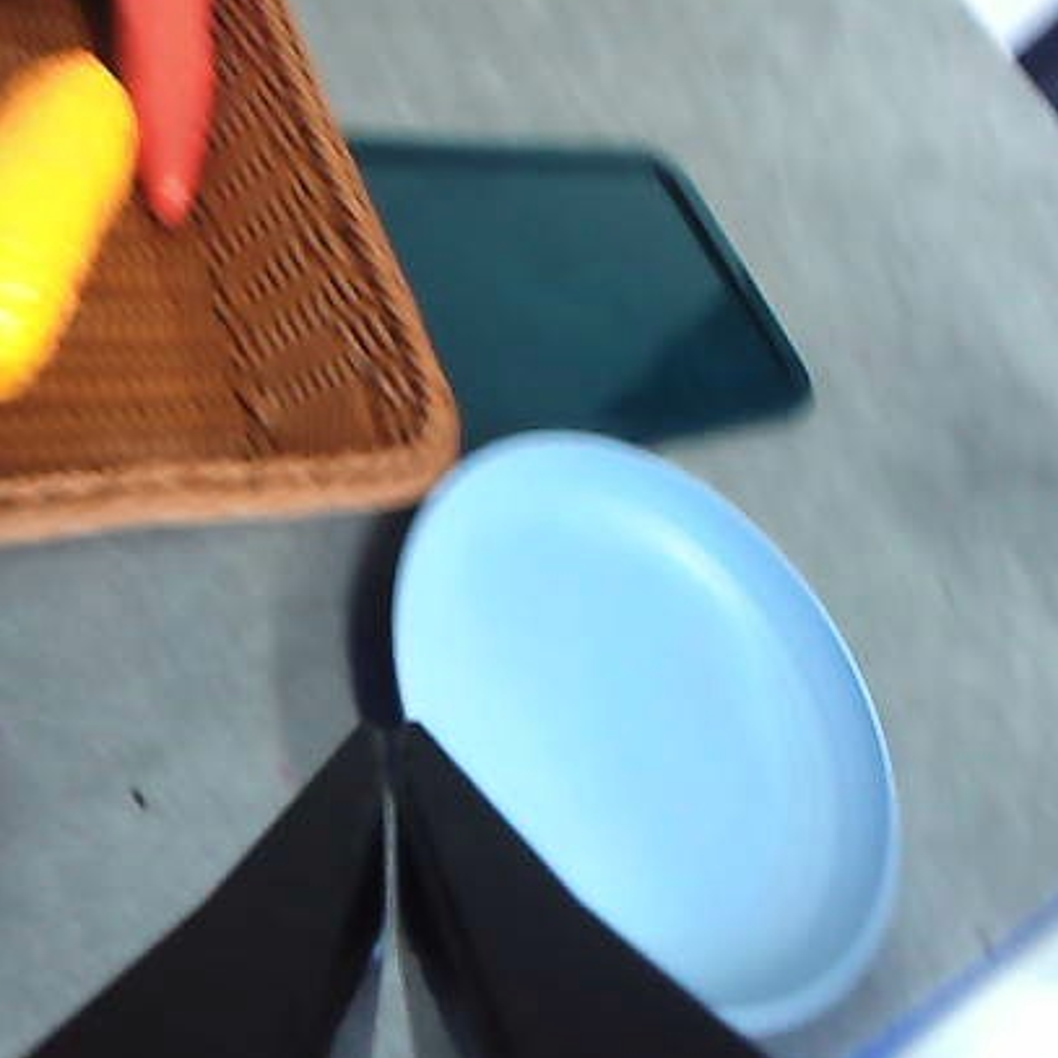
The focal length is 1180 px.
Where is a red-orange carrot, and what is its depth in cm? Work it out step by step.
Pixel: (162, 3)
Edge pixels: (116, 38), (212, 30)
Span in the image = √((212 − 116)² + (38 − 30)²) = 96 px
Real span ≈ 3.4 cm
Distance = focal length × real span ÷ span in the image = 1180 × 3.4 ÷ 96 = 41.8 cm
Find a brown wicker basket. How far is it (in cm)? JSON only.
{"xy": [295, 341], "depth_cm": 38.2}
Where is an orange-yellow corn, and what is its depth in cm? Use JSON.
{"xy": [1, 224], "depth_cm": 31.6}
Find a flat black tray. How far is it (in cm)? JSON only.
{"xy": [570, 289], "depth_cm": 52.0}
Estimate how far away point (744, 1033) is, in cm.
33.9
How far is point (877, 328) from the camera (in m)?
0.639
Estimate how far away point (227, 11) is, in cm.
42.8
